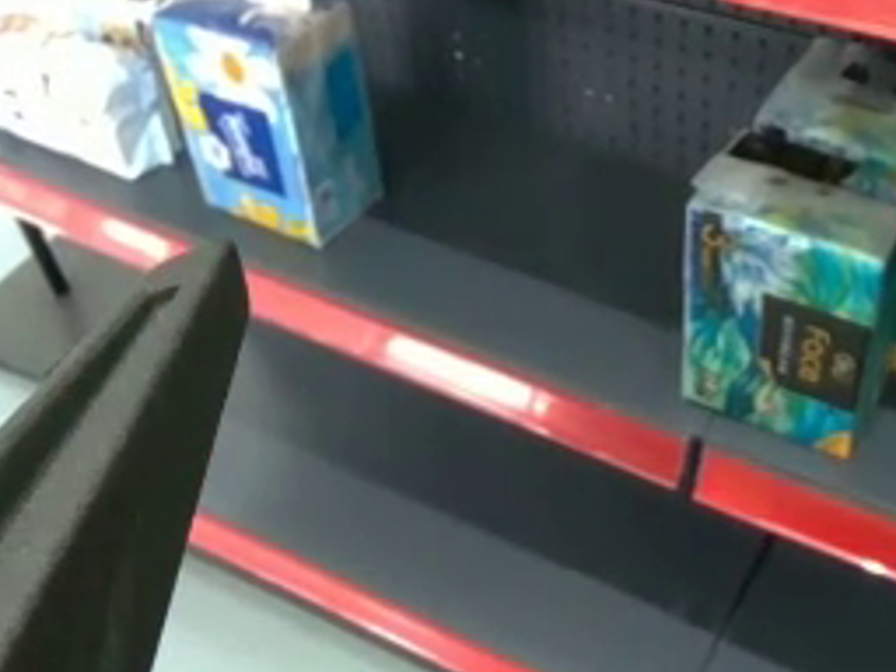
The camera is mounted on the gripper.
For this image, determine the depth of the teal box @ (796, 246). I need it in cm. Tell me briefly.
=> In camera coordinates, the teal box @ (796, 246) has a depth of 69.4 centimetres.
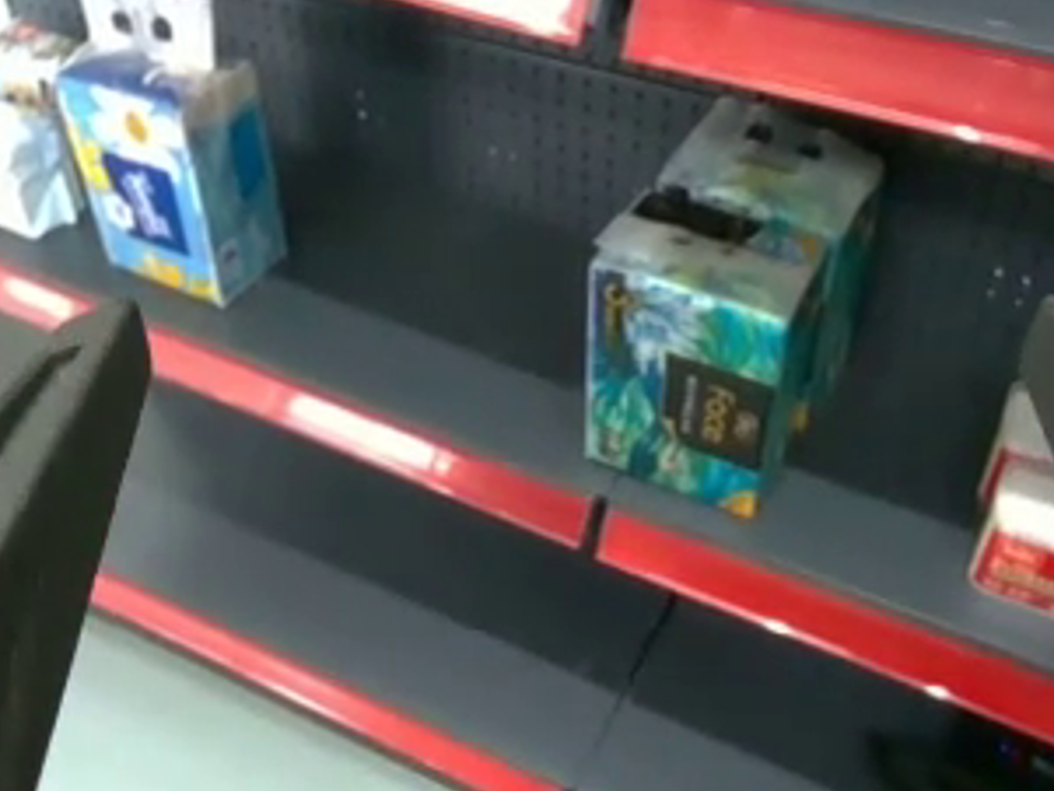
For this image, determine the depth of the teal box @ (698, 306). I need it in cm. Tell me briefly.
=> In camera coordinates, the teal box @ (698, 306) has a depth of 69.4 centimetres.
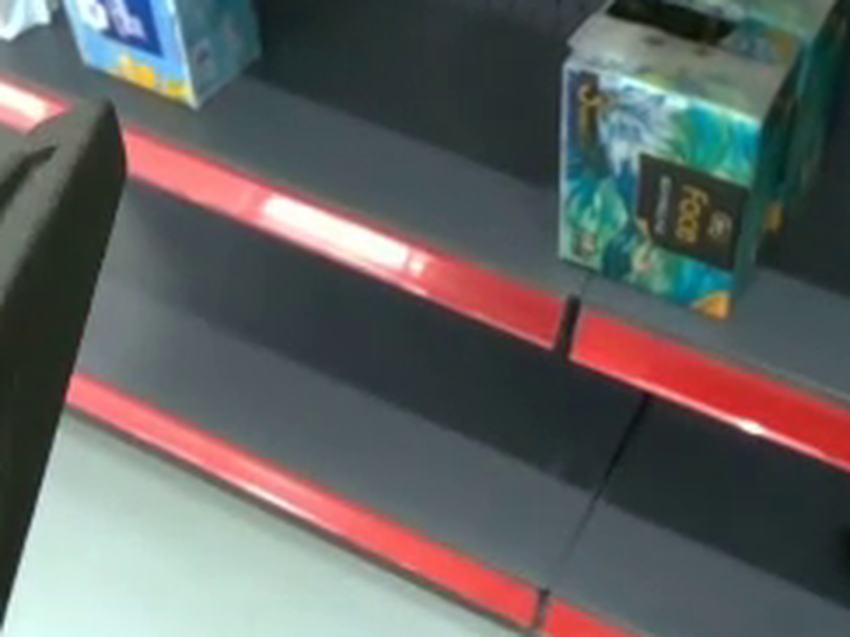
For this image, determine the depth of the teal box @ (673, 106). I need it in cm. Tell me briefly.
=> In camera coordinates, the teal box @ (673, 106) has a depth of 69.4 centimetres.
